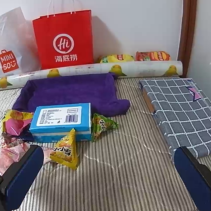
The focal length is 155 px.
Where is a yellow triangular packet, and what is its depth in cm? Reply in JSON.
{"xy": [65, 152], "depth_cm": 31.1}
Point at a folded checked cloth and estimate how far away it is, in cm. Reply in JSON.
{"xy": [186, 109], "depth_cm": 44.0}
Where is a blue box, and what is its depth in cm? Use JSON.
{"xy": [62, 120], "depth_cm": 36.3}
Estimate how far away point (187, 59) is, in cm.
73.7
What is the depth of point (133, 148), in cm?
36.6
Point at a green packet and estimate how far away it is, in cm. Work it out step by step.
Pixel: (102, 126)
Endpoints: (94, 113), (104, 131)
Size in pixels = √((104 - 94)² + (131 - 113)²) = 21 px
Physical size ≈ 5.1 cm
Distance from the camera = focal length · physical size / size in pixels = 155 · 5.1 / 21 = 37.6 cm
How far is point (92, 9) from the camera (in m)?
0.599
